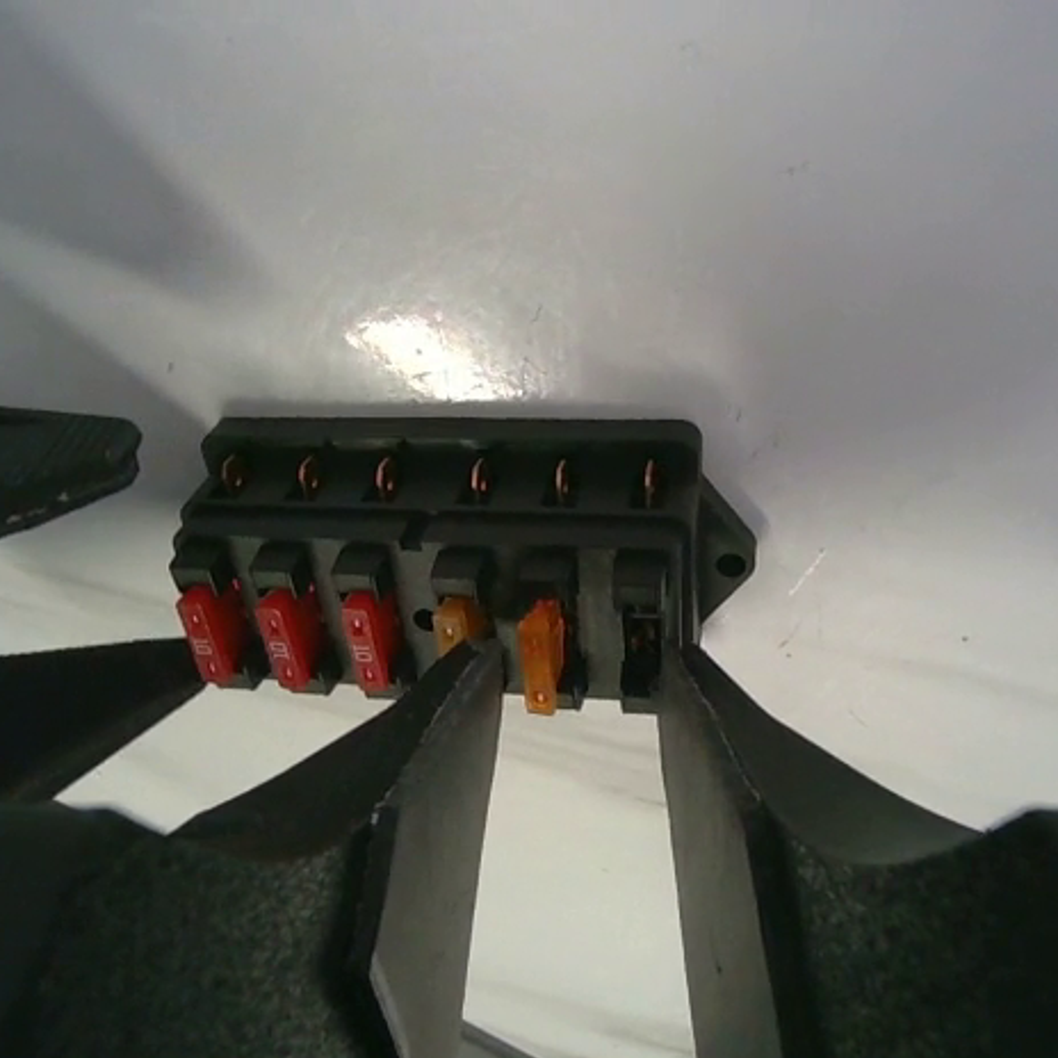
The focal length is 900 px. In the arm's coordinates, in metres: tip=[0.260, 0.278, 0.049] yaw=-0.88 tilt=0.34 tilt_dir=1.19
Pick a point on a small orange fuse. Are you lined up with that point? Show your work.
Small orange fuse: pixel (539, 630)
Going straight down, the gripper lands at: (560, 659)
Offset right in the image ≈ -0.003 m
Offset up in the image ≈ 0.009 m
Image right, in the arm's axes = (cos(yaw), sin(yaw)) = (cos(-0.88), sin(-0.88)) = (0.637, -0.771)
Image up, in the arm's axes = (-sin(yaw), cos(yaw)) = (0.771, 0.637)
Move = offset right × image right + offset up × image up = -0.003 × (0.637, -0.771) + 0.009 × (0.771, 0.637) = (0.005, 0.008) m
Goal = tip + move = (0.260, 0.278) + (0.005, 0.008) = (0.265, 0.286) m
Length of the move = √(0.005² + 0.008²) = 0.009 m
Lined up (within 0.02 m)? 0.009 < 0.02, so yes
